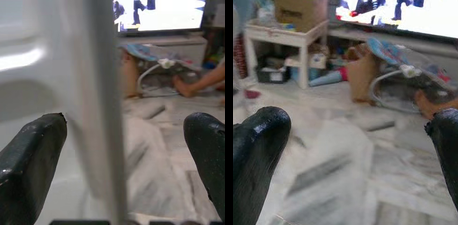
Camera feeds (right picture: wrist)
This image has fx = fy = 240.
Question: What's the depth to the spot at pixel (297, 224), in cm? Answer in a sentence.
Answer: The spot at pixel (297, 224) appears at a camera distance of 87.4 cm.

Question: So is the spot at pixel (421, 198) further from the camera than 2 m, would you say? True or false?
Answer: false

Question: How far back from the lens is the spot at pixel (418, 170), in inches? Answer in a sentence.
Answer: Relative to the camera, the spot at pixel (418, 170) sits at a depth of 45.1 in.

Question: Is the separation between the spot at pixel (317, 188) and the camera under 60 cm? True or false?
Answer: false

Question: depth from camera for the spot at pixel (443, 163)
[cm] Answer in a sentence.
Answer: Looking through the camera, the spot at pixel (443, 163) is about 9.4 cm away.

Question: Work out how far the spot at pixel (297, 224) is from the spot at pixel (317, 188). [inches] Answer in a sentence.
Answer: The direct distance between the spot at pixel (297, 224) and the spot at pixel (317, 188) works out to 6.8 in.

